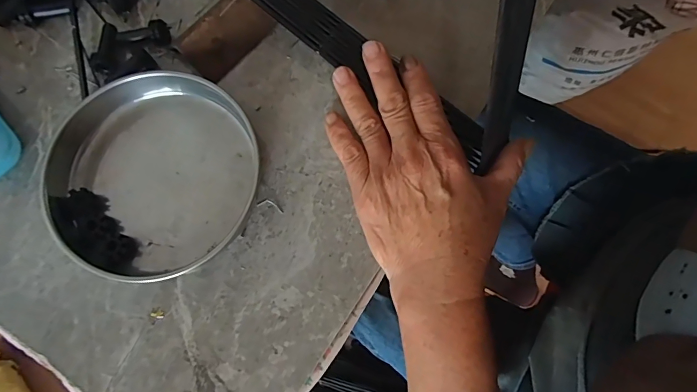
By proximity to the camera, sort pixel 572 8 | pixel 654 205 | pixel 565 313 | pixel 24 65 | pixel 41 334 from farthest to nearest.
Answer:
pixel 572 8
pixel 654 205
pixel 565 313
pixel 24 65
pixel 41 334

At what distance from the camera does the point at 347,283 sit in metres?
0.27

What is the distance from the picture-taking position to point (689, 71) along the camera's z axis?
1196 millimetres

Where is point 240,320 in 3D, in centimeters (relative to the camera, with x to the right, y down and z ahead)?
(-7.2, 8.3, 26.9)

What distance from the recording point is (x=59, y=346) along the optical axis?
26.7 centimetres

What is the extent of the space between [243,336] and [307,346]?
0.04 meters

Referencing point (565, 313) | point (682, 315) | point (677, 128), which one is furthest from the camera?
point (677, 128)

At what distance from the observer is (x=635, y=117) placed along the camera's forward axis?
1.16 meters

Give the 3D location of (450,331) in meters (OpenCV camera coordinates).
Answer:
(0.058, 0.077, 0.229)

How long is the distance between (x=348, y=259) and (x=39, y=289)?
212 mm

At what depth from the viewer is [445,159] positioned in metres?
0.25

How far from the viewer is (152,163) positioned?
0.962 ft

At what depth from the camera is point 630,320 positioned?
11.49 inches

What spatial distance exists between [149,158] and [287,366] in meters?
0.18

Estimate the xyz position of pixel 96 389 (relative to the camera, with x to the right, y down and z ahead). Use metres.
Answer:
(-0.162, 0.125, 0.260)

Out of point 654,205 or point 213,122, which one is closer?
point 213,122

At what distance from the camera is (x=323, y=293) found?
271 millimetres

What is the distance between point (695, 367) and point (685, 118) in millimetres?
1292

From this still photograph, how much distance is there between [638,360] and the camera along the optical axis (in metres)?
0.24

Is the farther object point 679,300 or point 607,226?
point 607,226

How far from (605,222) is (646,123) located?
2.991ft

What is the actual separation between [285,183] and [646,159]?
0.43 metres
